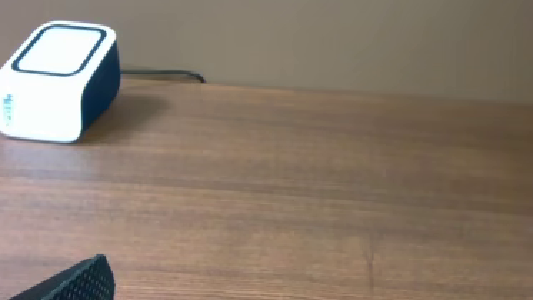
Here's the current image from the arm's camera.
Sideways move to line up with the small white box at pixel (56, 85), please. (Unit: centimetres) Left by 27.1 centimetres
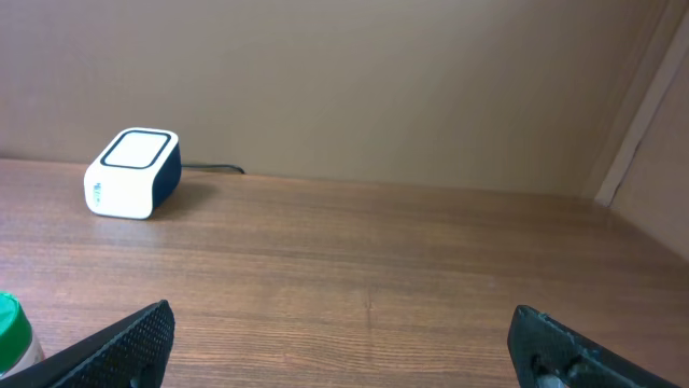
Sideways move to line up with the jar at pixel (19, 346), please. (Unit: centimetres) Left by 19.0 centimetres
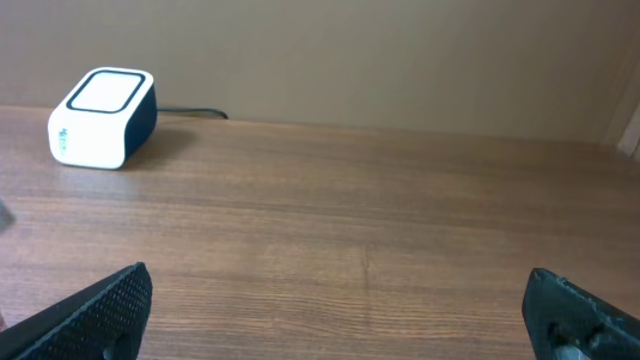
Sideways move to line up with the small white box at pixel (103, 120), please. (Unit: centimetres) Left by 27.1 centimetres
